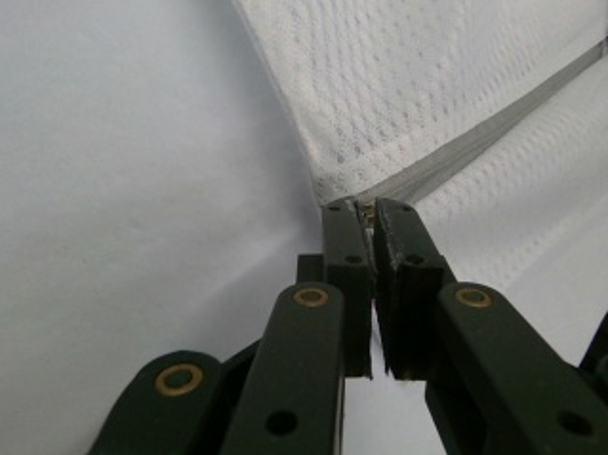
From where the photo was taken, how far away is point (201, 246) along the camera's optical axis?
0.122 m

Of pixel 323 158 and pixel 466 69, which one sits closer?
pixel 323 158

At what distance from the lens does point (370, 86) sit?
15.7cm

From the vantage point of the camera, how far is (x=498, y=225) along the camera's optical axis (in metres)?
0.188

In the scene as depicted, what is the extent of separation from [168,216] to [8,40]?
5.6 cm

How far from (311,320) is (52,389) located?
76mm

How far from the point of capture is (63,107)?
10.7 centimetres

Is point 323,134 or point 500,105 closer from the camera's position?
point 323,134

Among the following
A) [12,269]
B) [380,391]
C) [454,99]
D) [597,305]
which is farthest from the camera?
[597,305]

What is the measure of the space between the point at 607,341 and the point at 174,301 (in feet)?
1.165

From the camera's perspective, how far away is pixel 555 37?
0.230 m

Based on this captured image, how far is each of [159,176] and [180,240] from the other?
0.019 m

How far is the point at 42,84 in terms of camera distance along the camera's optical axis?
10.6 cm

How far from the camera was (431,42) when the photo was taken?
6.86 inches

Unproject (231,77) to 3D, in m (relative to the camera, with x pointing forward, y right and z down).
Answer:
(0.130, -0.022, -0.047)

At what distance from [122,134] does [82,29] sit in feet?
0.094

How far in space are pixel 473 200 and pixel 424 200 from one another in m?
0.028

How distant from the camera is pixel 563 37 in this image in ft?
0.769

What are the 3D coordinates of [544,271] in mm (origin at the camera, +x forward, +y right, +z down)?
(213, 128, 23)

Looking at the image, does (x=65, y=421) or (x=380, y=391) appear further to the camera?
(x=380, y=391)

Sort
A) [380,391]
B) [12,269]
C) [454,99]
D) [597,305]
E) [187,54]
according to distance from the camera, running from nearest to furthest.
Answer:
[12,269] < [187,54] < [380,391] < [454,99] < [597,305]

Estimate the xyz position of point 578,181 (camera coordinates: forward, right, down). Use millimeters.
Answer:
(226, 156, -26)

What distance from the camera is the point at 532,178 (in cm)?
19.9
